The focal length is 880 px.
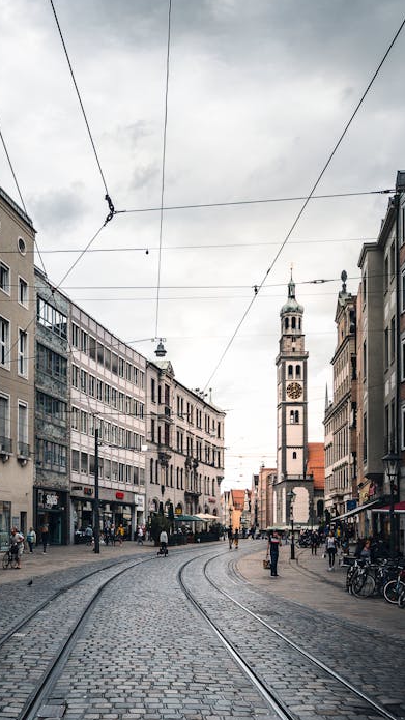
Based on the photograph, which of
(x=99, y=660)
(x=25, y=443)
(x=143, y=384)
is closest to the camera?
(x=99, y=660)

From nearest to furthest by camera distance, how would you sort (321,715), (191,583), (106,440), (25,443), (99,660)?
(321,715) < (99,660) < (191,583) < (25,443) < (106,440)

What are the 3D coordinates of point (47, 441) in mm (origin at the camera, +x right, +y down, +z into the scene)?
(-9464, 5002, 53137)

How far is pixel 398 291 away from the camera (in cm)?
3938

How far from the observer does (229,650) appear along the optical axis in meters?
11.9

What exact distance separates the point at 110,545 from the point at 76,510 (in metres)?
3.60

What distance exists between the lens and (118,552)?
4891cm

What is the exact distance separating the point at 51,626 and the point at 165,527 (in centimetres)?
4957

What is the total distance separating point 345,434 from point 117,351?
19.0 m

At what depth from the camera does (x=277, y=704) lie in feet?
26.9

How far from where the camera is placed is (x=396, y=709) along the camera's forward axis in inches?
326

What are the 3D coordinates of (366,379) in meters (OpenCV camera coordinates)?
(9.30, 1.17, 50.90)

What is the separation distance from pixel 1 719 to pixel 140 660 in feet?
11.9

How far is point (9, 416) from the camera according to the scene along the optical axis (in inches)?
1841

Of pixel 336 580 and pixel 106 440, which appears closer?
pixel 336 580

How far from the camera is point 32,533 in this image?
159ft

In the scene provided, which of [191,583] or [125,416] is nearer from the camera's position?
[191,583]

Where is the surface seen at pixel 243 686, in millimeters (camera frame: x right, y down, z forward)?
(440, 3461, 9201)

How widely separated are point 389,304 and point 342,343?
82.1 ft

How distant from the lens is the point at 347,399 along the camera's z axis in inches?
2593

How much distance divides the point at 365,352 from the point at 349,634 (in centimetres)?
3854

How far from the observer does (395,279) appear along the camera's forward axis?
1628 inches

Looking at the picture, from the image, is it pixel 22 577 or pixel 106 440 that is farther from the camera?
pixel 106 440
